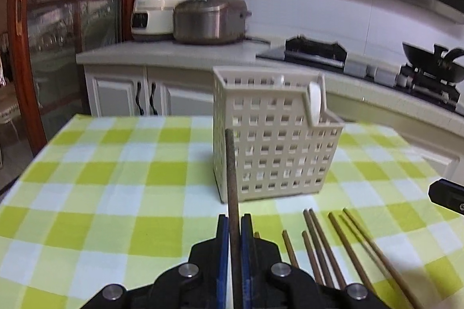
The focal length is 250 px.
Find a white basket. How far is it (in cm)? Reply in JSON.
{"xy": [286, 152], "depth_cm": 27.5}
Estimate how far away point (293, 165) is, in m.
0.288
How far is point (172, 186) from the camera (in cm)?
32.3
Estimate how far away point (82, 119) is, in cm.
48.7
